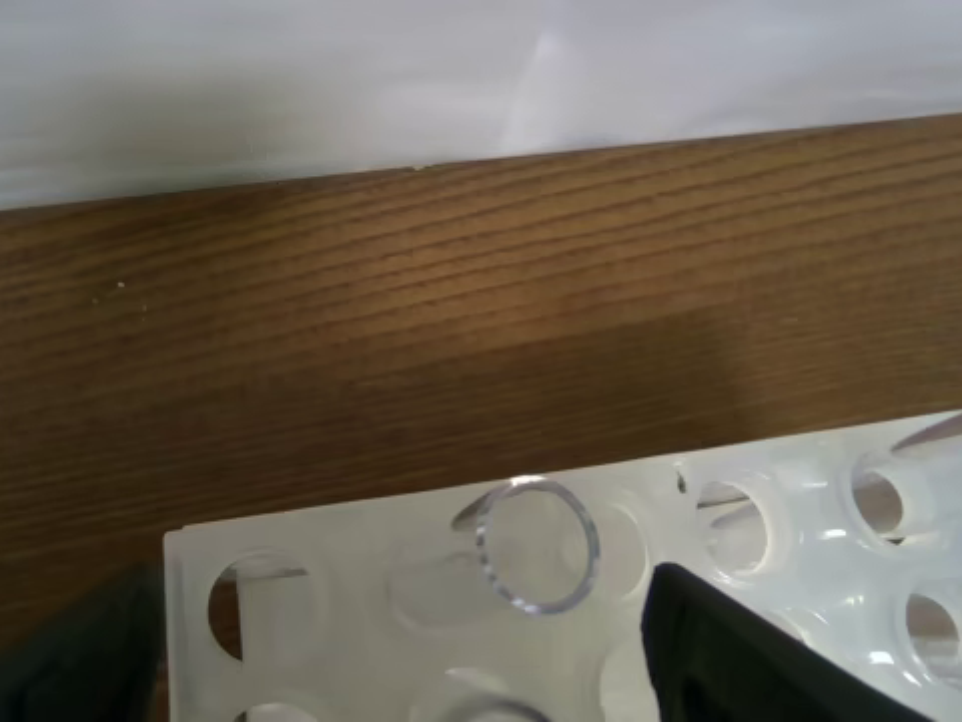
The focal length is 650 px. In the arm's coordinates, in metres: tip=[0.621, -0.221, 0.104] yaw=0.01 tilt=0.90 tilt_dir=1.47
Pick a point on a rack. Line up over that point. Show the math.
Rack: at (373, 582)
Where the gripper would land: (392, 609)
Offset right in the image ≈ -0.004 m
Offset up in the image ≈ 0.004 m
Image right, in the arm's axes = (cos(yaw), sin(yaw)) = (cos(0.01), sin(0.01)) = (1.000, 0.010)
Image up, in the arm's axes = (-sin(yaw), cos(yaw)) = (-0.010, 1.000)
Move = offset right × image right + offset up × image up = -0.004 × (1.000, 0.010) + 0.004 × (-0.010, 1.000) = (-0.004, 0.004) m
Target = tip + move = (0.621, -0.221) + (-0.004, 0.004) = (0.617, -0.217) m
Distance to move = √((-0.004)² + 0.004²) = 0.006 m
Lined up already (within 0.02 m)? 0.006 < 0.02, so yes
